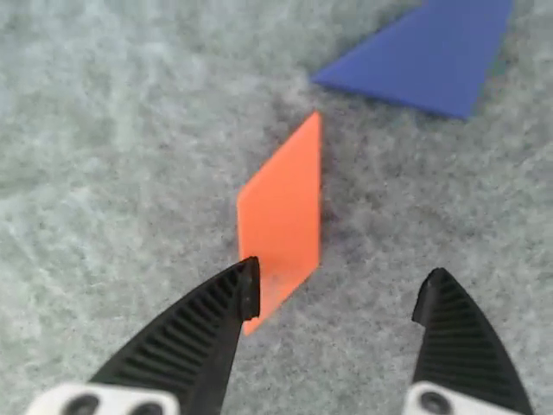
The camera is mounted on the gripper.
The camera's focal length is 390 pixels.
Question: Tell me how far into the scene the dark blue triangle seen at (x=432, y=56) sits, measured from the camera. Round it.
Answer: 0.11 m

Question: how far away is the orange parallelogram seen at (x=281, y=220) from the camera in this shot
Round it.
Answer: 0.12 m

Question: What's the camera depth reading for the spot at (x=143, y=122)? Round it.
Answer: 0.12 m

